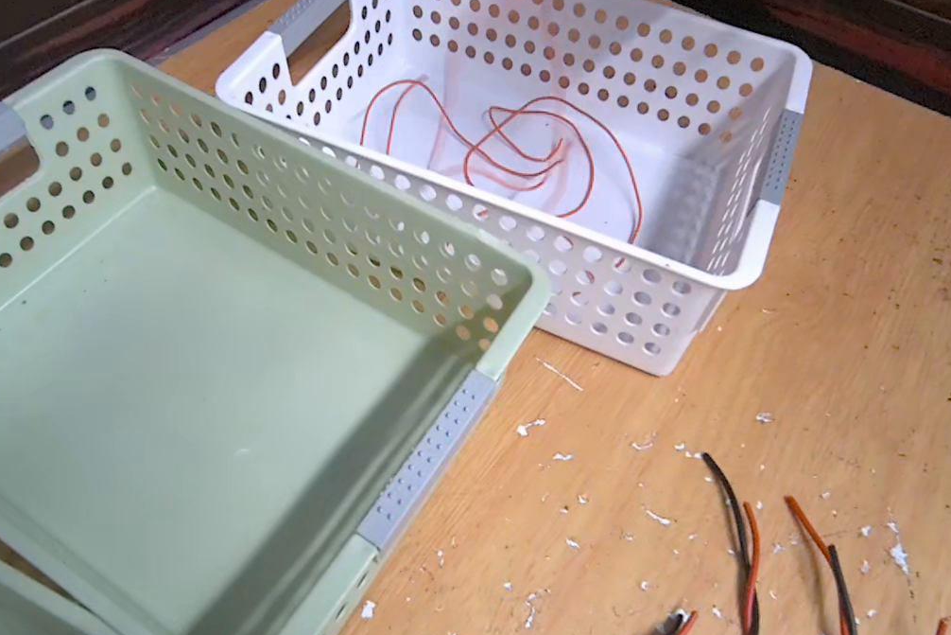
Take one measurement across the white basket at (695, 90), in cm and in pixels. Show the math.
Real size ≈ 29.6 cm
Opposite edges: (246, 50), (773, 226)
Apparent size = sqrt((773 - 246)^2 + (226 - 50)^2) = 556 px
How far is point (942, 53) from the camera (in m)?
0.52
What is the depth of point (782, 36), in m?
0.58
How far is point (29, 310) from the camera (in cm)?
36.1
